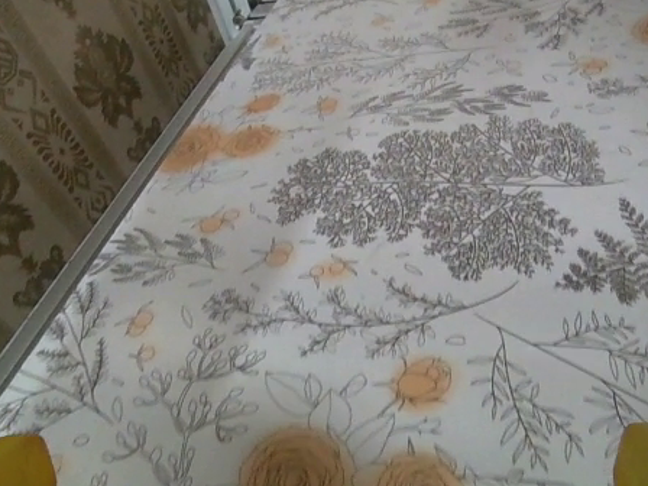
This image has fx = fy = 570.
1. depth from camera for the point at (307, 478)
a: 8.6cm
b: 1.8cm
c: 4.0cm
d: 18.6cm
d
2. Give the depth of the point at (564, 478) relative to the camera.
a: 16.6cm
b: 10.1cm
a
3. I need to know which is nearer the camera, the point at (456, 164) or the point at (506, 18).
a: the point at (506, 18)
b: the point at (456, 164)
b
4. closest to cam between the point at (116, 230) and the point at (73, 397)?
a: the point at (116, 230)
b: the point at (73, 397)
b
5. How far is the point at (213, 268) from me, looking through this camera?
a: 14.7cm
b: 48.0cm
c: 86.5cm
d: 26.6cm
d
6. Estimate, in the real 3D scene, the distance from the point at (116, 230) to the point at (564, 478).
a: 24.3cm
b: 9.9cm
c: 15.5cm
a
